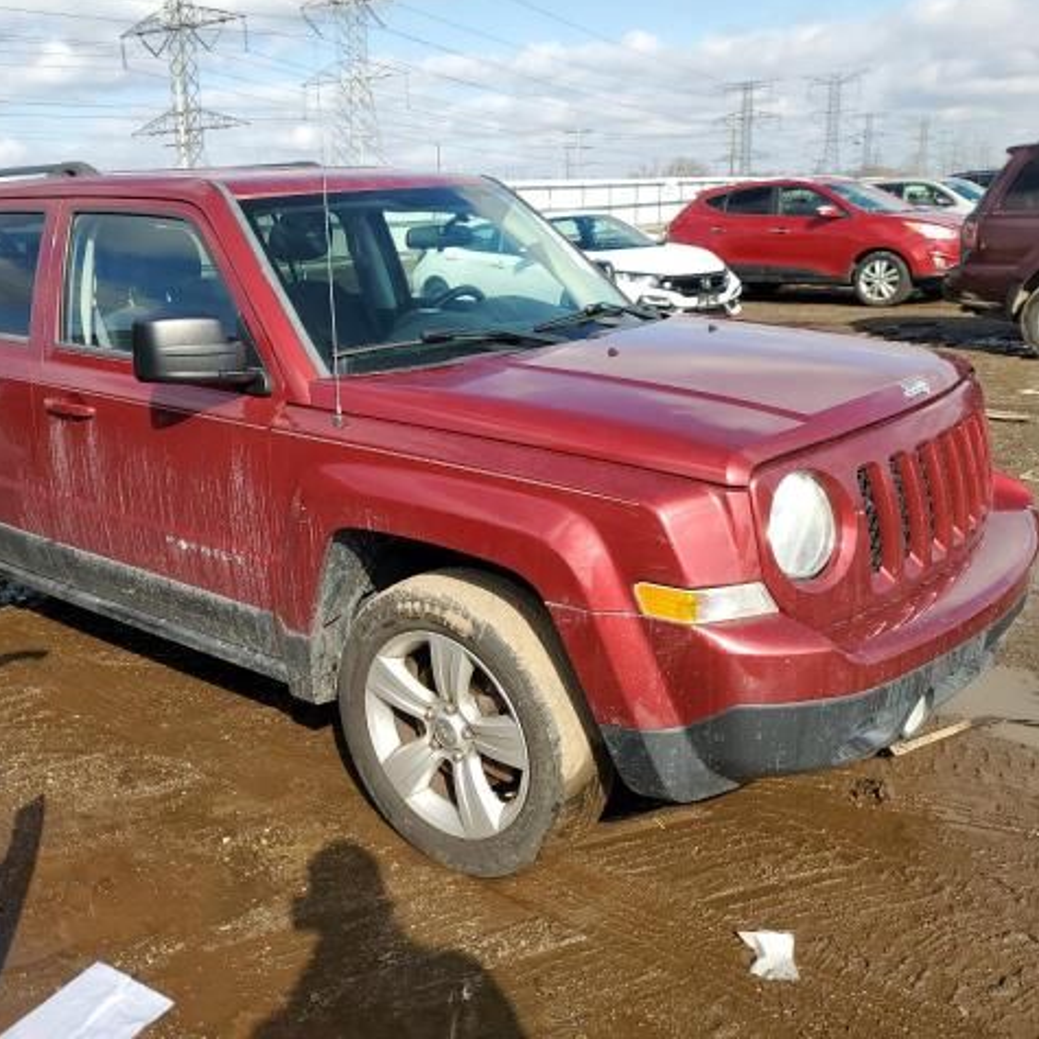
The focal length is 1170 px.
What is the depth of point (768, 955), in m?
2.918
